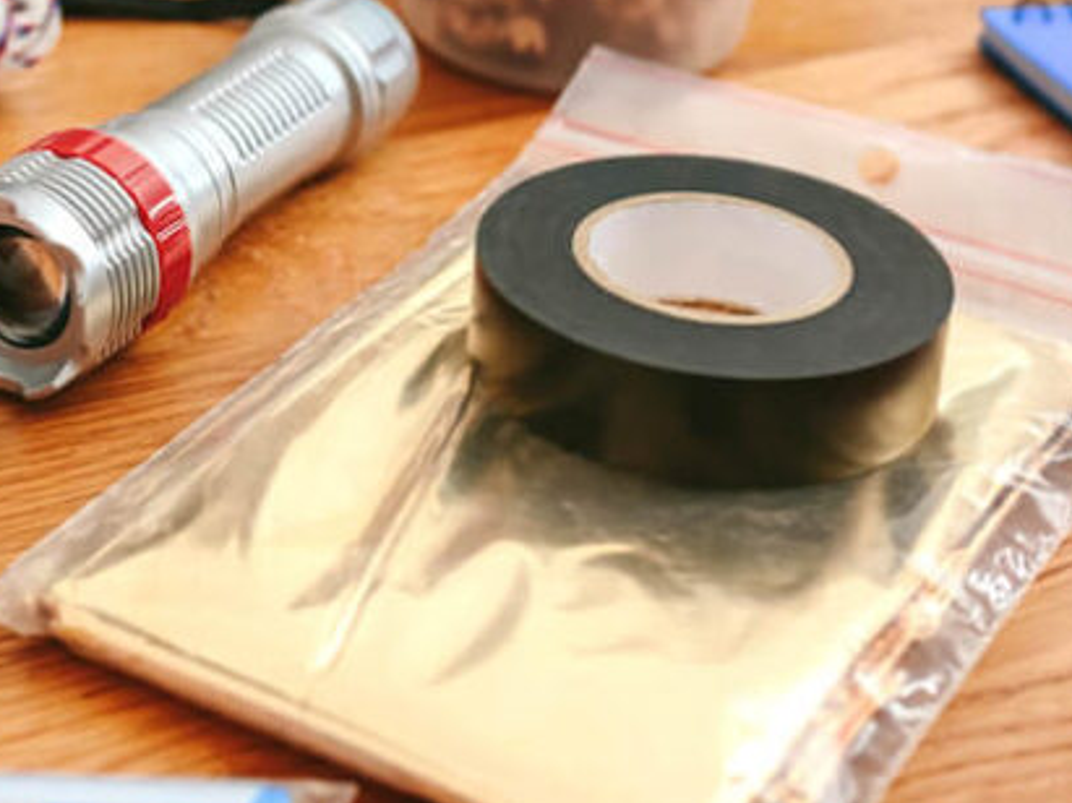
### At what distance from the camera does the roll of electrical tape seen at (708, 316) appear? A rough figure will do. Don't use digits.
Fifty-two centimetres.

### Can u tell how long the roll of electrical tape seen at (708, 316) is
A rough figure will do. Don't use digits.
Seven centimetres.

### Work out how far the flashlight seen at (152, 196) is from the camera's viewpoint. A rough figure will do. Don't use digits.
Fifty-six centimetres.

